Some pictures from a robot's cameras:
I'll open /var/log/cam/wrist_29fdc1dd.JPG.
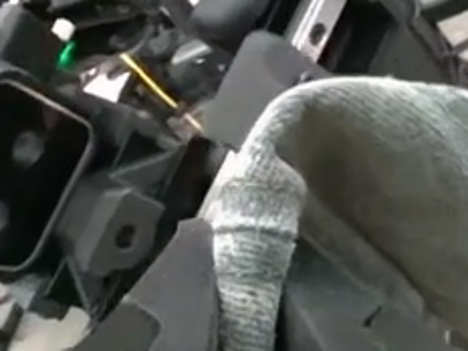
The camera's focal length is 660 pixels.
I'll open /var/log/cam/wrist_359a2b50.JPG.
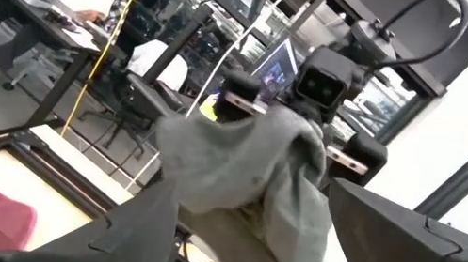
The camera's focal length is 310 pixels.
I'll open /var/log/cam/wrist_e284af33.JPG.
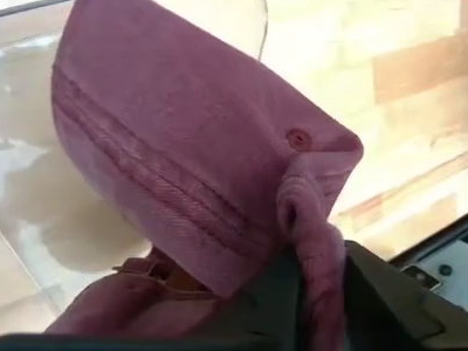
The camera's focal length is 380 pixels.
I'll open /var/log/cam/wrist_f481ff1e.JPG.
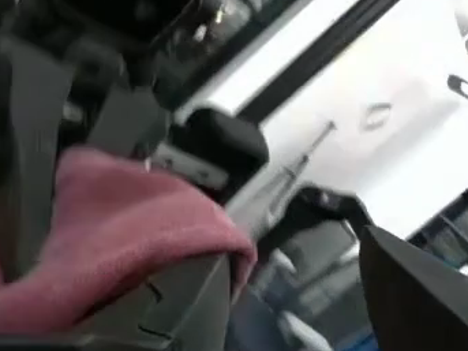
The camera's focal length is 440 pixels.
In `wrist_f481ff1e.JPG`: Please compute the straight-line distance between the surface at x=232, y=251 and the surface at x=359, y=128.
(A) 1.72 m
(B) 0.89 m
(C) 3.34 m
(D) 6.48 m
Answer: C
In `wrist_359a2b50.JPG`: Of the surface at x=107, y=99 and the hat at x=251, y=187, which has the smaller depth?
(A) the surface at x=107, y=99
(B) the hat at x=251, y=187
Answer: B
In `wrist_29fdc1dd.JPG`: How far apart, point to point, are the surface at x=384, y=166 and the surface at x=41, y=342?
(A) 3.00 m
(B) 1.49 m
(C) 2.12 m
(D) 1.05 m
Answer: A
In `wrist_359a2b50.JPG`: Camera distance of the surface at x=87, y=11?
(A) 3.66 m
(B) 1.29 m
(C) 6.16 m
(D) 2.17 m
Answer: D
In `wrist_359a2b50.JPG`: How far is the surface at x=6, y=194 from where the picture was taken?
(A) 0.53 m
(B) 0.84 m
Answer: A
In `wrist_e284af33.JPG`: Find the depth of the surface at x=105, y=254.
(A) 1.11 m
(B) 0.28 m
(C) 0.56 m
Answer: B
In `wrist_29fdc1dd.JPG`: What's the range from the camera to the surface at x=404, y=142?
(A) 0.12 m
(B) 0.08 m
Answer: A
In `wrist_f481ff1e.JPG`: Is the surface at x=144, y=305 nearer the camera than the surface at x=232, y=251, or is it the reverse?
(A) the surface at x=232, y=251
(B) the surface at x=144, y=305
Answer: B
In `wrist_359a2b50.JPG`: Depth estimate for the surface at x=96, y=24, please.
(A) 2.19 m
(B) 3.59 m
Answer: A
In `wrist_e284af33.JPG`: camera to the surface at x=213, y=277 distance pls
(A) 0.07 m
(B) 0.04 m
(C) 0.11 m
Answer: C
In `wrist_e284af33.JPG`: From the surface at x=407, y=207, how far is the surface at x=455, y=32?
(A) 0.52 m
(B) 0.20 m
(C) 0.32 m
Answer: B
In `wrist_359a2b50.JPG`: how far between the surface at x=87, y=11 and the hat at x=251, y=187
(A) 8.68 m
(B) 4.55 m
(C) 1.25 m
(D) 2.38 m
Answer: D
